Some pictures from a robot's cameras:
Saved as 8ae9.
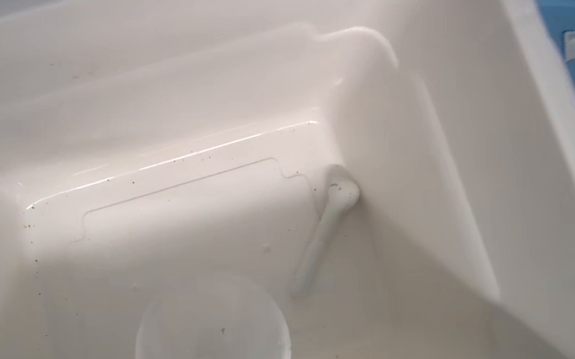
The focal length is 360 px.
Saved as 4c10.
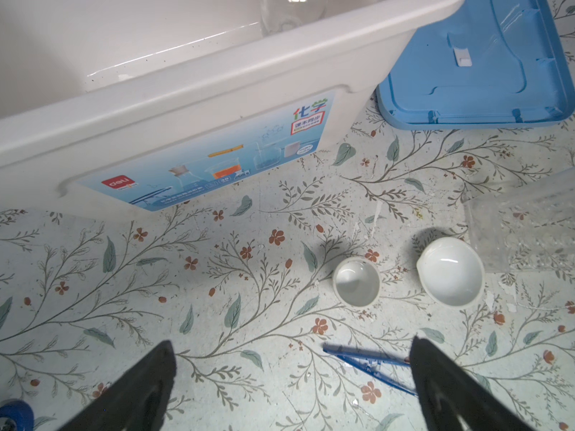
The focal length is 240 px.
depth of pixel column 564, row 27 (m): 0.330
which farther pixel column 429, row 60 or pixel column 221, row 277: pixel column 429, row 60
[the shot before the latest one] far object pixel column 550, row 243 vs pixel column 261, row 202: pixel column 261, row 202
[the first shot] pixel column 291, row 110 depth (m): 0.310
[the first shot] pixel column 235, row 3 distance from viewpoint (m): 0.179
